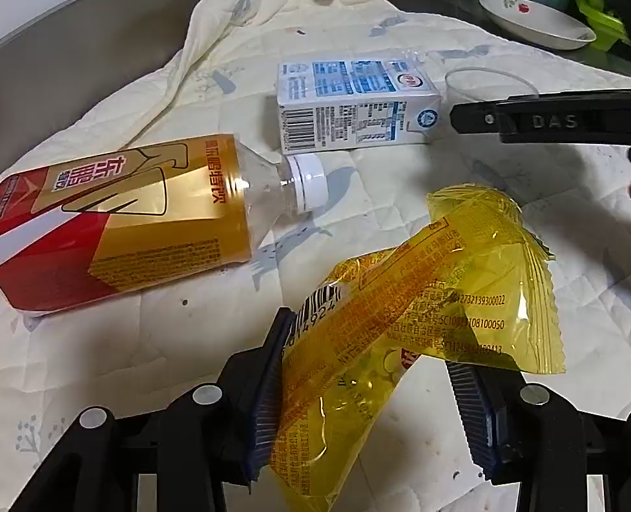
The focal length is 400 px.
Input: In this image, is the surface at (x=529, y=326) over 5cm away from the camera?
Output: Yep
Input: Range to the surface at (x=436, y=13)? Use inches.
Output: 18.8in
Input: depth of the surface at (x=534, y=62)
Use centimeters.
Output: 35.4cm
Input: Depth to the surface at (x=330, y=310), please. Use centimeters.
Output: 10.1cm
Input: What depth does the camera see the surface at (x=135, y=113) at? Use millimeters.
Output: 276mm
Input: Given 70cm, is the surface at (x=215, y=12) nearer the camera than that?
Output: Yep
